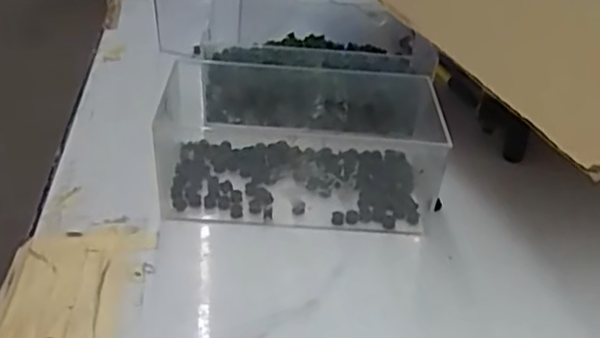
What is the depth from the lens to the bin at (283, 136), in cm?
47.1
